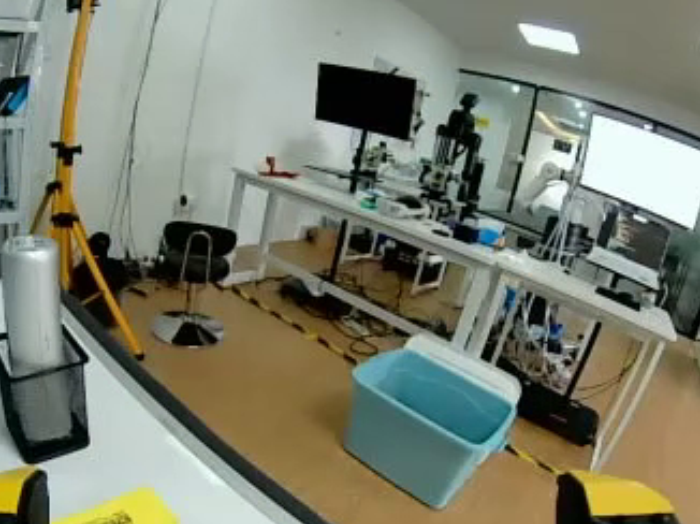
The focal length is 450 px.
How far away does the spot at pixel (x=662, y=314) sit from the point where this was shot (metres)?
1.627 metres

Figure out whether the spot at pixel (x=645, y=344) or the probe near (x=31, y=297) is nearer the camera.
the probe near (x=31, y=297)

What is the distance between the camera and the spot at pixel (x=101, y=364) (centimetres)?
47.4 centimetres

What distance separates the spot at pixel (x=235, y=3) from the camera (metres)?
2.705 metres

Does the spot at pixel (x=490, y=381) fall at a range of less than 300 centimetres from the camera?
yes

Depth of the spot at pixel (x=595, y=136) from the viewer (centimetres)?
180.1 centimetres

